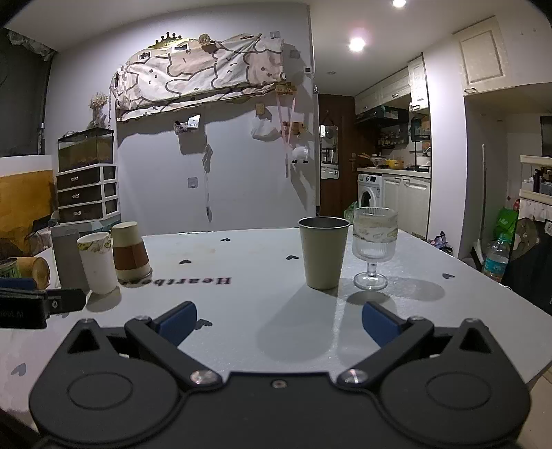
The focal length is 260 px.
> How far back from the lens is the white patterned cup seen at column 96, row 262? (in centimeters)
35.0 centimeters from the camera.
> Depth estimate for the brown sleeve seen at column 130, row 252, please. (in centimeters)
42.8 centimeters or so.
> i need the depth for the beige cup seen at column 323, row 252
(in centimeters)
Its depth is about 38.2 centimeters.
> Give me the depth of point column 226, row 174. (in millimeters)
Maybe 1319 millimeters.
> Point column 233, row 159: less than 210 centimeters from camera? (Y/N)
Y
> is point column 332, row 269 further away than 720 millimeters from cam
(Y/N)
N
